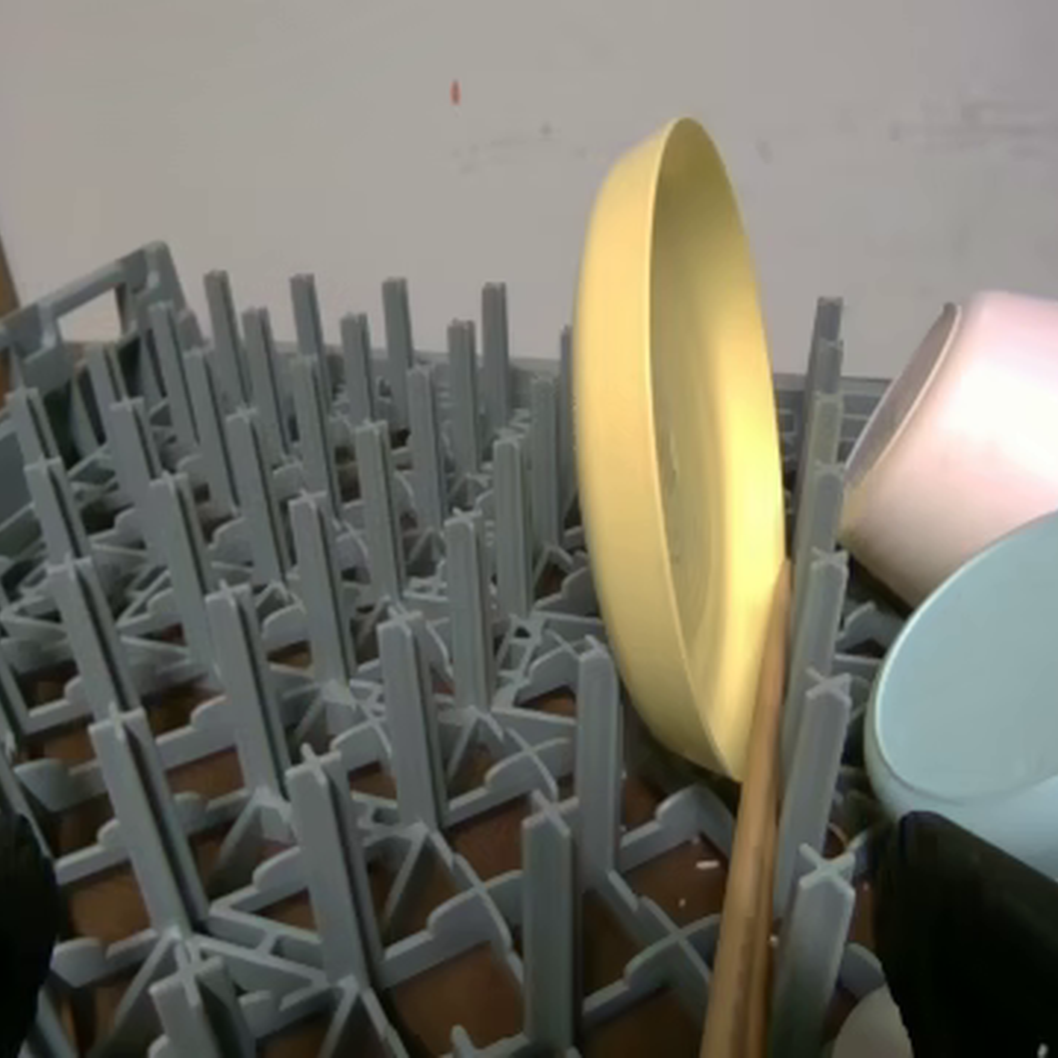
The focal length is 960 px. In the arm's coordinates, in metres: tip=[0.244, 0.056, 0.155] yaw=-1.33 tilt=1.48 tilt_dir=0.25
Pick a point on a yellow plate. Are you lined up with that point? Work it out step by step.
Yellow plate: at (683, 368)
Where the gripper would land if it went straight down: below the image
Offset right in the image: about 0.077 m
Offset up in the image: about 0.243 m
Image right, in the arm's axes = (cos(yaw), sin(yaw)) = (cos(-1.33), sin(-1.33)) = (0.238, -0.971)
Image up, in the arm's axes = (-sin(yaw), cos(yaw)) = (0.971, 0.238)
Move = offset right * image right + offset up * image up = 0.077 * (0.238, -0.971) + 0.243 * (0.971, 0.238) = (0.254, -0.017) m
New position = tip + move = (0.244, 0.056) + (0.254, -0.017) = (0.498, 0.039) m
Length of the move = sqrt(0.254^2 + (-0.017)^2) = 0.255 m
Lined up (within 0.02 m)? 0.255 >= 0.02, so no
